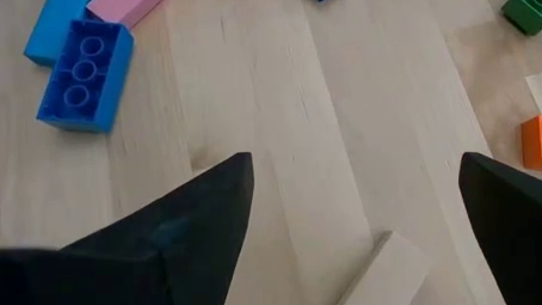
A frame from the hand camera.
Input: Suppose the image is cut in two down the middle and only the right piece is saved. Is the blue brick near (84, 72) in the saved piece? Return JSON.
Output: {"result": "no"}
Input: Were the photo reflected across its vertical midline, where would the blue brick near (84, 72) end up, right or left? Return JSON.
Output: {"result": "right"}
